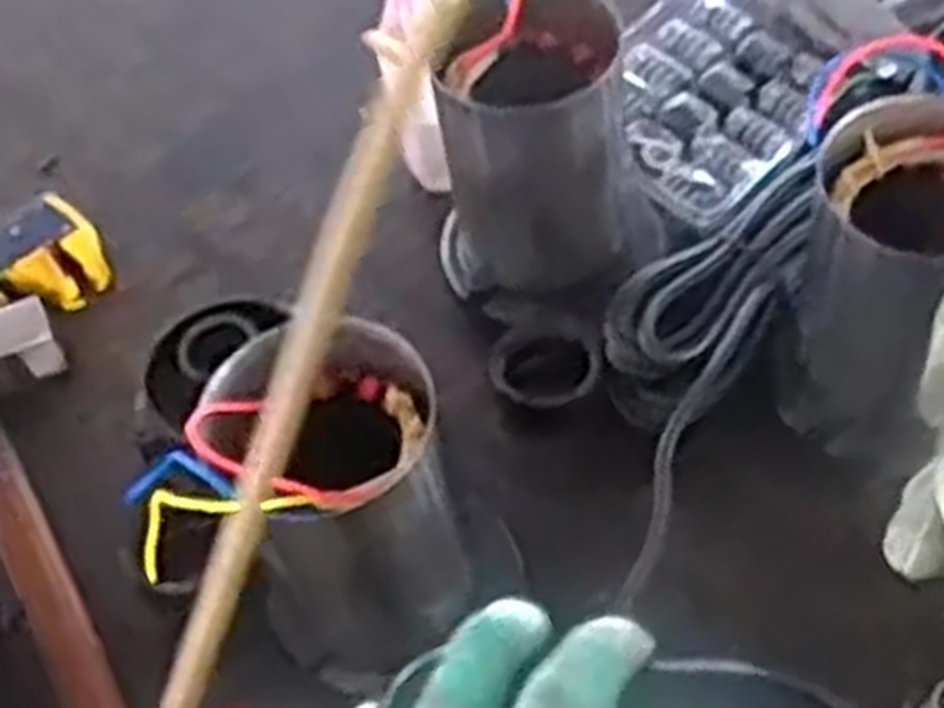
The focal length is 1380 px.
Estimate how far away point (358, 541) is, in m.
0.543
